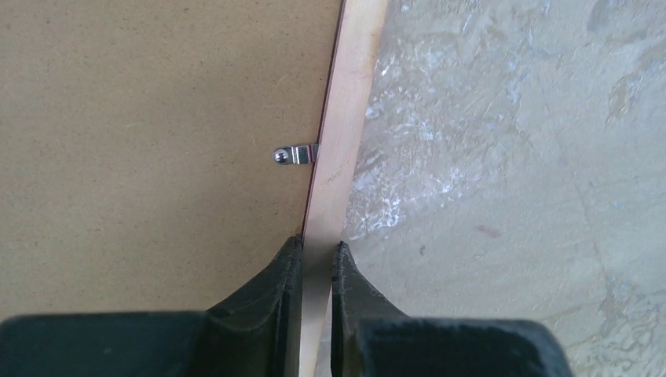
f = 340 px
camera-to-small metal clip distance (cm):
15
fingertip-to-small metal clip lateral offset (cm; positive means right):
-1
